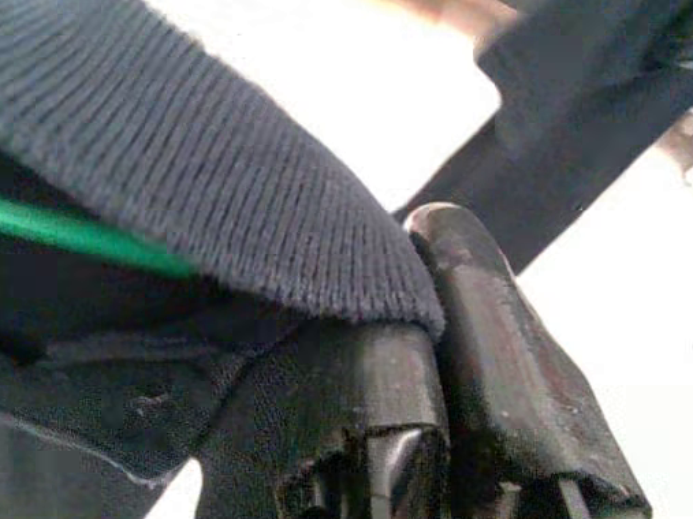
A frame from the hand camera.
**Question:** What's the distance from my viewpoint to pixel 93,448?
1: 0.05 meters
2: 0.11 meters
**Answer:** 2

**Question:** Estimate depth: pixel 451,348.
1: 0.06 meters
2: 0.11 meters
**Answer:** 1

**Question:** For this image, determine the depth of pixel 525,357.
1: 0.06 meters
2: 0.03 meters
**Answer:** 1

